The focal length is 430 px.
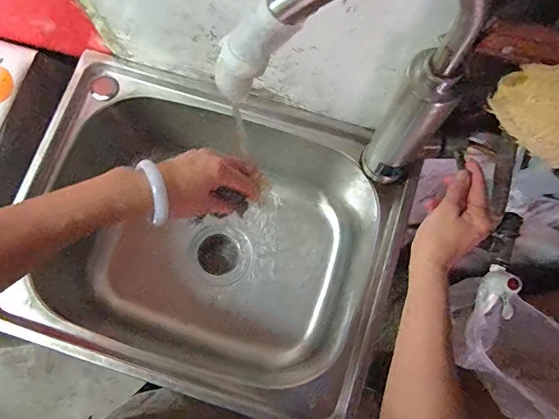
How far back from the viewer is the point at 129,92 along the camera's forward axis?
616 mm

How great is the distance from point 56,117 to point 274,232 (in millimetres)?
372

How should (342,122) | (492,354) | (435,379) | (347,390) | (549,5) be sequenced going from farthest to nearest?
(492,354)
(342,122)
(347,390)
(435,379)
(549,5)

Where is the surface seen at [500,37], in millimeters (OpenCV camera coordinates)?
(162, -125, 333)

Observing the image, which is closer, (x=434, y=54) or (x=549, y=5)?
(x=549, y=5)

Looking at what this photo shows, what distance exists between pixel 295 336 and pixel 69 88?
49.8 cm

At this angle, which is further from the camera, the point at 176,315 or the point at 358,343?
the point at 176,315

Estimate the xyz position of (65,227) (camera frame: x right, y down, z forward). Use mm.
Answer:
(-171, 15, 339)

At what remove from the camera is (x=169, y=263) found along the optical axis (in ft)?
2.419

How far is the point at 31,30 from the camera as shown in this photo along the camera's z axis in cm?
61.8

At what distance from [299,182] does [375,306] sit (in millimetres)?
293

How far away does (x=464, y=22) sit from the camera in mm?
315

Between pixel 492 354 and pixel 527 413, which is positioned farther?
pixel 492 354

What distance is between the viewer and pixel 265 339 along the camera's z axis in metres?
0.698

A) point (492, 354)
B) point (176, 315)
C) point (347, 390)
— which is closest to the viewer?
point (347, 390)

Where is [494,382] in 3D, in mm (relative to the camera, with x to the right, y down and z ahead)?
(408, 329, 808)

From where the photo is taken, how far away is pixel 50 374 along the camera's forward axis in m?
1.243

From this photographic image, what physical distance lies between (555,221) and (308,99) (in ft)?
1.432

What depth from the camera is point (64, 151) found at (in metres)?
0.590

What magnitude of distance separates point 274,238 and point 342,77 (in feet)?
1.044

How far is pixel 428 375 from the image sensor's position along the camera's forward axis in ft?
1.174

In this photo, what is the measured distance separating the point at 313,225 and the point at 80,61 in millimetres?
431

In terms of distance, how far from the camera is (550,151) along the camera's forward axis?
315 millimetres
